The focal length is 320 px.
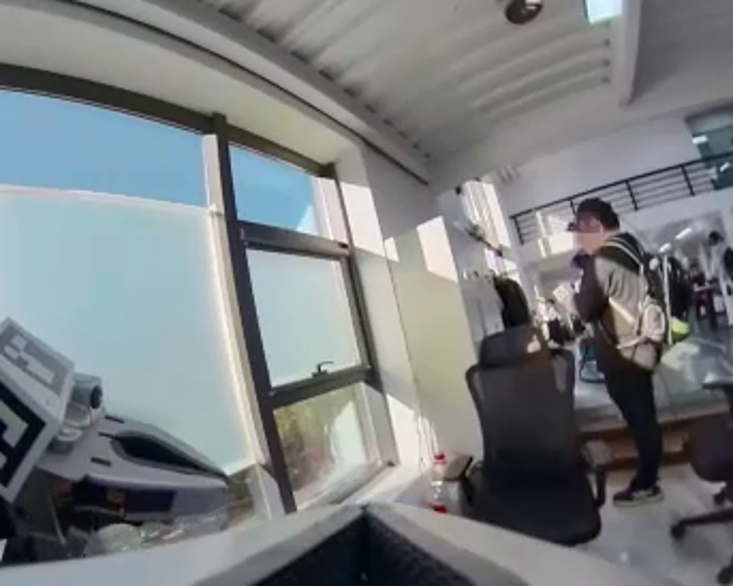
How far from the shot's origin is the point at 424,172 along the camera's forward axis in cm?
294.6

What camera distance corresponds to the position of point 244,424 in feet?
4.34

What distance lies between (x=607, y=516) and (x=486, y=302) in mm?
1496

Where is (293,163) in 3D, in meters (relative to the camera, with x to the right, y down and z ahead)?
(-0.471, -0.856, 2.077)

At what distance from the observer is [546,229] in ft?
22.36

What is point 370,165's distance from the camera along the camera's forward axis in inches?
89.21

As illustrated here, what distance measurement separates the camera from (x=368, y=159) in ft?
7.49

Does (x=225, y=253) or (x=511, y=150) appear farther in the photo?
(x=511, y=150)

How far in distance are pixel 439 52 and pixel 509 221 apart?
243.48 inches

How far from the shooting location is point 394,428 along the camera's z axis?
1.96m

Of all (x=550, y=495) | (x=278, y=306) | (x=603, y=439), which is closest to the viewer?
(x=550, y=495)

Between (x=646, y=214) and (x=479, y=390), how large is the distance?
7047mm

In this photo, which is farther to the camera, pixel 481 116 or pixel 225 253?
pixel 481 116

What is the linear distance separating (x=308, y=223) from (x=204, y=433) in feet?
4.73

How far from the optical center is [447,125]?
2.58 meters

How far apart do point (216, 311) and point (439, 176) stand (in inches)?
99.55

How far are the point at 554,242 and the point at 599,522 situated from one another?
7.12m

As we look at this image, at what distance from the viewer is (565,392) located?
4.017 ft

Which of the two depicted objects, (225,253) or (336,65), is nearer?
(225,253)

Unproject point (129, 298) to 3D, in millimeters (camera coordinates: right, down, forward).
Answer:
(-916, -5, 1099)

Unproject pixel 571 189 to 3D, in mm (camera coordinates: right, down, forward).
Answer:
(4480, -2408, 6447)

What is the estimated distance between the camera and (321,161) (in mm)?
2287

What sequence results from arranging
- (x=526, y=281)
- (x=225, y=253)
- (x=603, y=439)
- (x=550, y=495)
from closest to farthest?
(x=550, y=495), (x=225, y=253), (x=603, y=439), (x=526, y=281)
